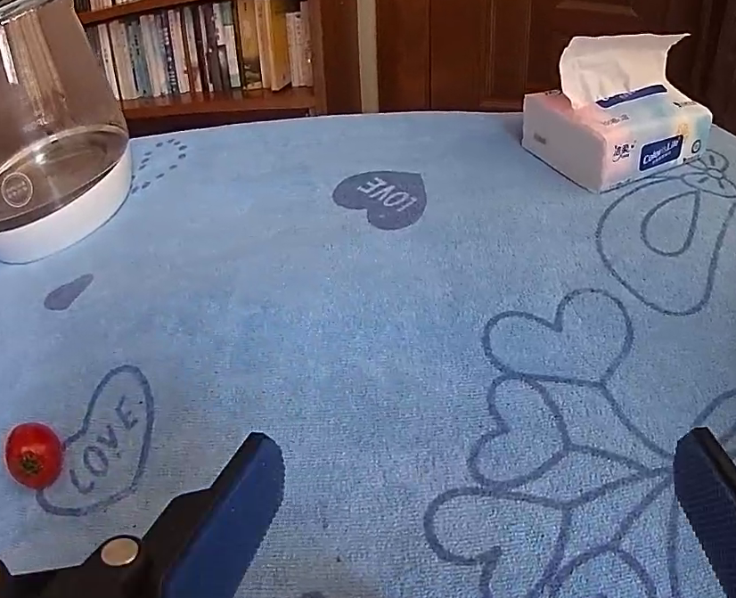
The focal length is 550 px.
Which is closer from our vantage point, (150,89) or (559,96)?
(559,96)

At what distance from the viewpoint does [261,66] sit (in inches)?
44.92

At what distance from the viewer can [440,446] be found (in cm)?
21.3

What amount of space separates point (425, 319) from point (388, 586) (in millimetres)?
134

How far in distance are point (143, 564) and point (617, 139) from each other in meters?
0.358

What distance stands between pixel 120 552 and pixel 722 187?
0.426m

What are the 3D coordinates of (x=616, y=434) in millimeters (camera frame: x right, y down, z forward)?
(99, 57, 203)

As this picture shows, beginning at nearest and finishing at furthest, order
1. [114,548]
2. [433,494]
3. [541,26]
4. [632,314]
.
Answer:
[114,548] < [433,494] < [632,314] < [541,26]

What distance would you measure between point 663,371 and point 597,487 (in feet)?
0.240

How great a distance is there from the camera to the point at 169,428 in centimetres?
23.1

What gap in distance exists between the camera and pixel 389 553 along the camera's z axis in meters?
0.179

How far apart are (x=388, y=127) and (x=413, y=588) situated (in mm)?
376

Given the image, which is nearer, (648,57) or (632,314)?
(632,314)

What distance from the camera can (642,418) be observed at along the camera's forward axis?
0.207m

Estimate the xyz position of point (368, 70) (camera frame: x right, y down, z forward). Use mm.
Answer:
(-15, -557, 1272)

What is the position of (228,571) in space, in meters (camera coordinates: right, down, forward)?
(-0.027, 0.048, 0.087)

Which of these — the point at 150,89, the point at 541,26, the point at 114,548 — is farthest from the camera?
the point at 150,89

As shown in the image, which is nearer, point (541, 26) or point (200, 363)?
point (200, 363)

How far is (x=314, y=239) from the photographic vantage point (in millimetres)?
332

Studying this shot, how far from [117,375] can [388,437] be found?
142 millimetres

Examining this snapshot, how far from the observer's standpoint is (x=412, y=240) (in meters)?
0.322

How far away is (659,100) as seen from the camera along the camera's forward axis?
353 millimetres

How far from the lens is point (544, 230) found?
319 millimetres
